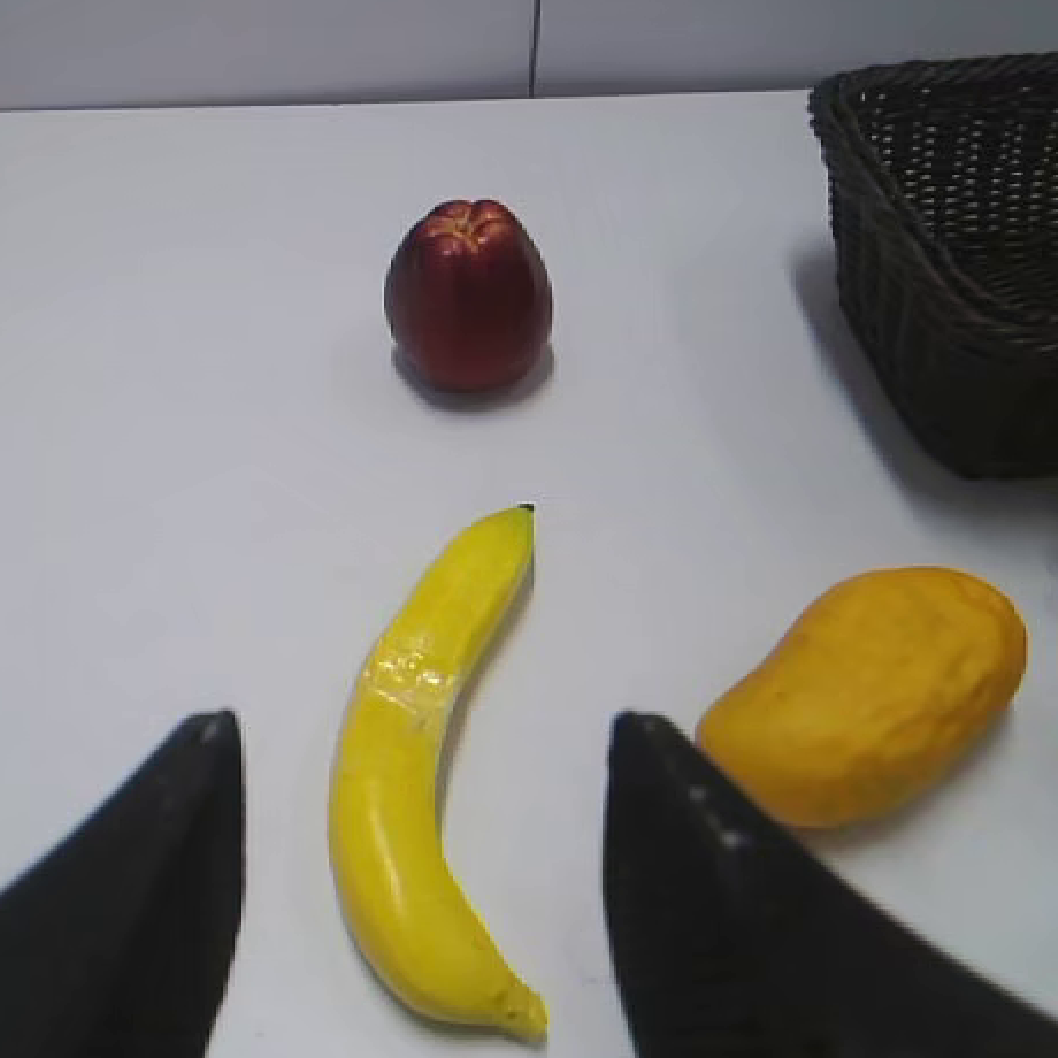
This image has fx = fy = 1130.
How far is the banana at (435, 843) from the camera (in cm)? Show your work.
Real size: about 15.1 cm
Endpoints: (428, 567), (440, 1024)
Size in the image = sqrt((440 - 428)^2 + (1024 - 567)^2) = 457 px
Depth = focal length * real size / size in the image = 1130 * 15.1 / 457 = 37.3 cm
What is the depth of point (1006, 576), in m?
0.430
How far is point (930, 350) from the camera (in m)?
0.434
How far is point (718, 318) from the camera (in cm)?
54.0
